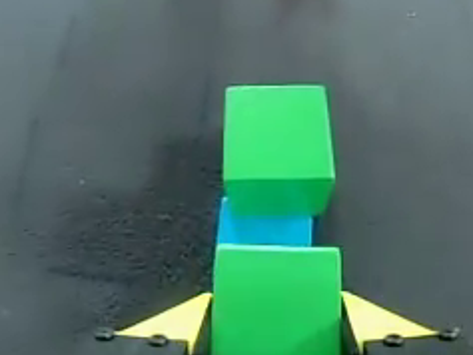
Before I do anything, I need to know how wide the green cube at pixel (x=280, y=160) is. Answer in centimeters. Round it. Leave out the unit.
3
Camera distance of the green cube at pixel (x=280, y=160)? Answer in centimeters. Round it. Leave out the unit.
11
